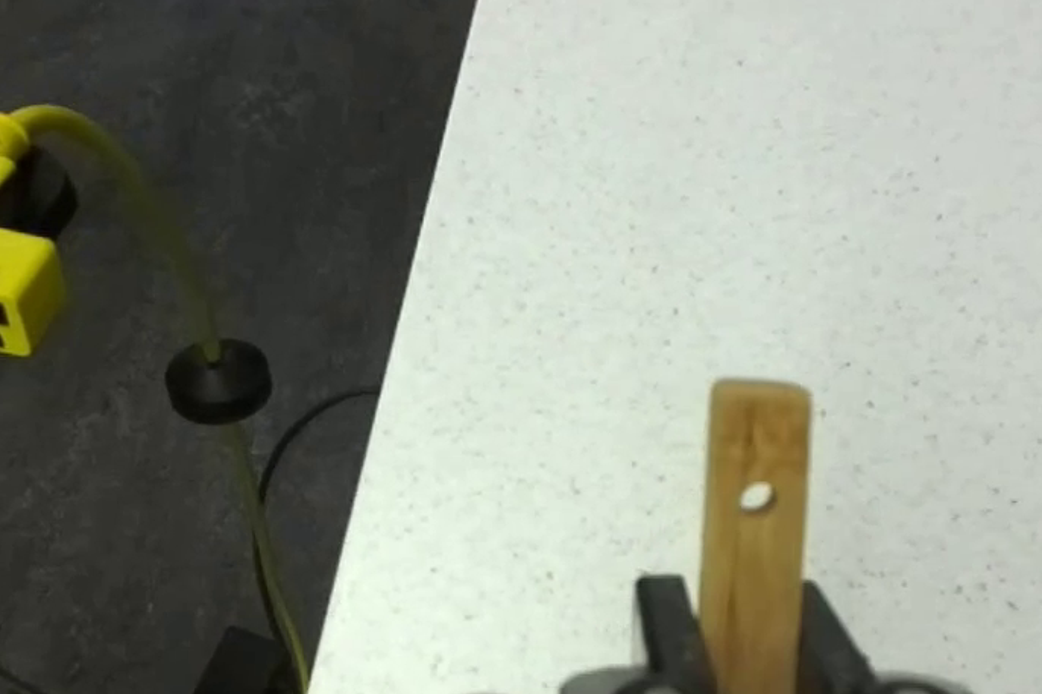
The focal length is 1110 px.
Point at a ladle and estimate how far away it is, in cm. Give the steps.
Pixel: (758, 567)
Endpoints: (697, 598), (801, 603)
Apparent size = sqrt((801 - 697)**2 + (603 - 598)**2) = 104 px
Actual size ~ 1.3 cm
Depth = focal length * actual size / apparent size = 1110 * 1.3 / 104 = 13.9 cm
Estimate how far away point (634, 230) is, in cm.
42.1
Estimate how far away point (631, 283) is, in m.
0.412
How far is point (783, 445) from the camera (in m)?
0.148
